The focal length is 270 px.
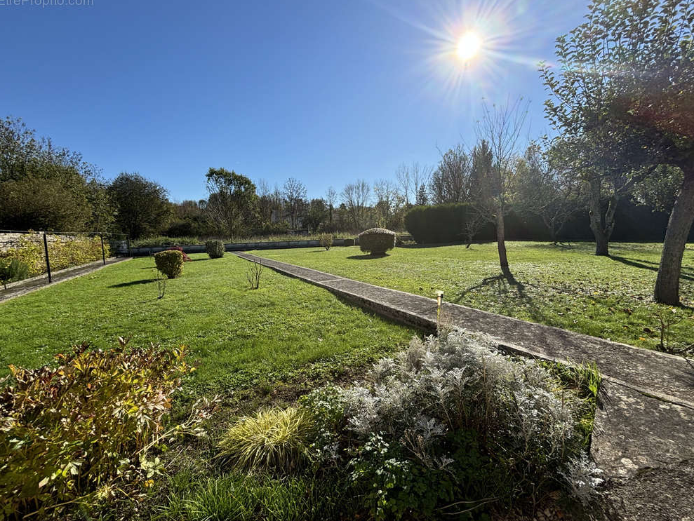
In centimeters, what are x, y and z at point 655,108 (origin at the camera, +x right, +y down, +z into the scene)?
(454, -224, 395)

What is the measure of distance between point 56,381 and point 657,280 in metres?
7.73

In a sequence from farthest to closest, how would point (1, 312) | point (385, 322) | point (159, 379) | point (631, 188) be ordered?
point (631, 188) → point (1, 312) → point (385, 322) → point (159, 379)

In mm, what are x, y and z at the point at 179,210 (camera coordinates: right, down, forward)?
(-20884, -6332, 33229)

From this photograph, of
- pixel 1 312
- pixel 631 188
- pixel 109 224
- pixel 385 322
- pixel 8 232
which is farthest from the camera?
pixel 109 224

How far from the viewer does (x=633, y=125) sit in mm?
4326

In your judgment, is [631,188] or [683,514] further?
[631,188]

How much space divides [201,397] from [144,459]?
0.78 m

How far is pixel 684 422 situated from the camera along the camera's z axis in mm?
1739

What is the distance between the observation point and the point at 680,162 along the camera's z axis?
4.37 metres

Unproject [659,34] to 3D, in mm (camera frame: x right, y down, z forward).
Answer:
(4688, -3399, 4019)

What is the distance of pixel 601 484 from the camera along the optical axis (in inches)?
54.2

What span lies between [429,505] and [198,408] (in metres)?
1.67

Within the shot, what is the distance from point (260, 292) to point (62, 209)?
13.4 m

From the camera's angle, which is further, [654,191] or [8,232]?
[654,191]

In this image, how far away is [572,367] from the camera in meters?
2.37

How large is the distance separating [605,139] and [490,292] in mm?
3295

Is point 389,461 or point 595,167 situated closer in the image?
point 389,461

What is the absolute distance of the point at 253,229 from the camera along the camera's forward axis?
27.7 metres

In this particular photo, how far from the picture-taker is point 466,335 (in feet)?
7.15

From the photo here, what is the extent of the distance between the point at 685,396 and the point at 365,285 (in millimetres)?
4880

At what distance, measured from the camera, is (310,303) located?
5.17 metres

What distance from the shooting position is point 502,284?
6371mm
